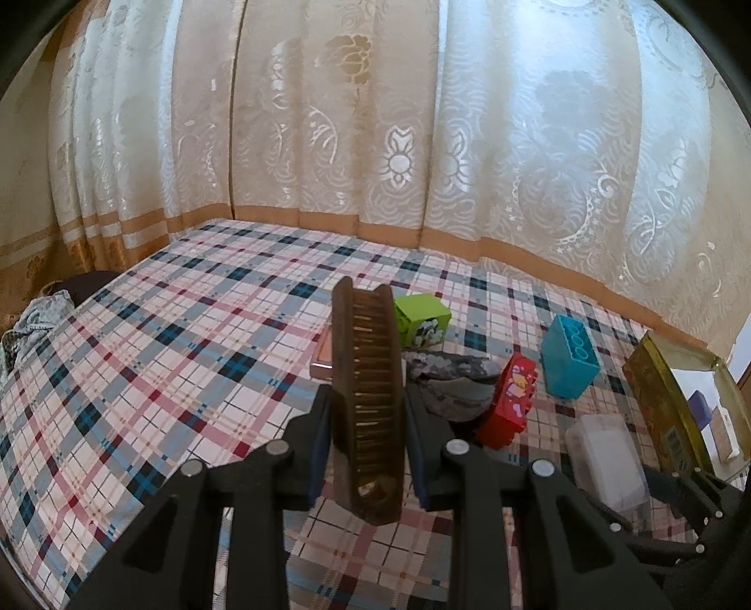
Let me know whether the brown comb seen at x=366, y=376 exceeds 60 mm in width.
no
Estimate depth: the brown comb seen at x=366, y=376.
105 mm
